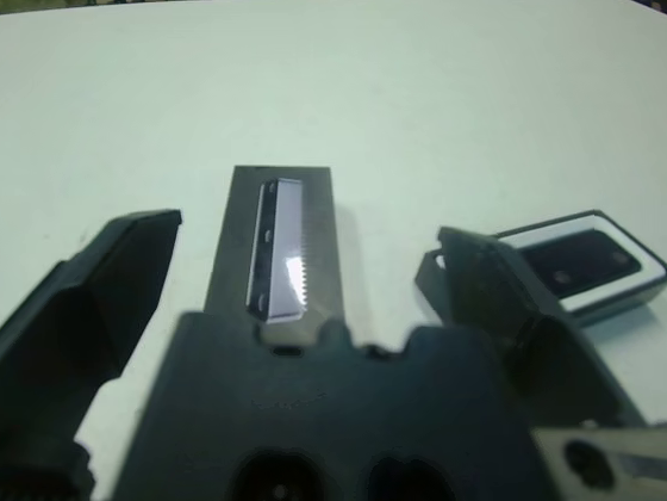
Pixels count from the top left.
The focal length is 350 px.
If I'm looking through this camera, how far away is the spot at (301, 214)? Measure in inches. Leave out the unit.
6.3
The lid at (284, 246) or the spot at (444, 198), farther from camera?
spot at (444, 198)
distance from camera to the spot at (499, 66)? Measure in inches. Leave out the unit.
14.9
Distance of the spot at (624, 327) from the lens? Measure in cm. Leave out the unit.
16.9
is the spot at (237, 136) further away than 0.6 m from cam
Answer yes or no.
no
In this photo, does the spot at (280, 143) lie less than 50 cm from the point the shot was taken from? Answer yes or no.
yes
